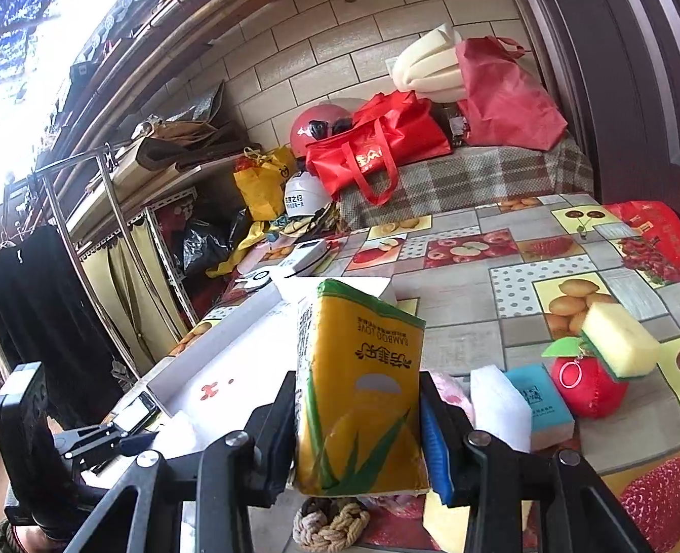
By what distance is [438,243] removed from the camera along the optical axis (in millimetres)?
576

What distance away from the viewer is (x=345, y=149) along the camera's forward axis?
854 mm

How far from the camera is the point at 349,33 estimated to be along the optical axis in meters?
0.944

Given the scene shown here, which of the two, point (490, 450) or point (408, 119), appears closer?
point (490, 450)

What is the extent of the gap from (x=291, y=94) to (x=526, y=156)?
941 millimetres

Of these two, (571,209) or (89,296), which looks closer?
(571,209)

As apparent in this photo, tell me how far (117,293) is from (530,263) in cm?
179.7

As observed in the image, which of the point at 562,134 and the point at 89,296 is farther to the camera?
the point at 89,296

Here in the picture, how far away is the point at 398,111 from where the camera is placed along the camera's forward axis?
2.468 ft

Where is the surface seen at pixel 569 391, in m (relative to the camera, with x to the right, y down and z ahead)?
(0.165, 0.080, 0.168)

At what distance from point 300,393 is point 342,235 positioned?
2.406 feet

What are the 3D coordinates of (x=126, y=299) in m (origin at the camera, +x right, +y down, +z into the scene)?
(-1.157, 0.101, 1.402)

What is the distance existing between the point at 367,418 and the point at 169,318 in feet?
3.775

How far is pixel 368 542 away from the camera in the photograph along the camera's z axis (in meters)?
0.156

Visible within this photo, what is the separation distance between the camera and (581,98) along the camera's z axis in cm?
54.4

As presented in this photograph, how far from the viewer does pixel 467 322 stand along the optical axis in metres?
0.341

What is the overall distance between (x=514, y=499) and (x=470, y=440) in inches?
0.94

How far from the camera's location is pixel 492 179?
720 mm

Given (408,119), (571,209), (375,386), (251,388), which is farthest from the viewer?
(408,119)

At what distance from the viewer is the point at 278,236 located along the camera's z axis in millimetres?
1067

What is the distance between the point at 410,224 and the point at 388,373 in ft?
2.161

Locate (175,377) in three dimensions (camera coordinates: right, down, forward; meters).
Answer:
(-0.252, 0.148, 0.410)

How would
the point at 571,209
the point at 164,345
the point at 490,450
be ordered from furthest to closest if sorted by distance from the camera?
the point at 164,345 → the point at 571,209 → the point at 490,450
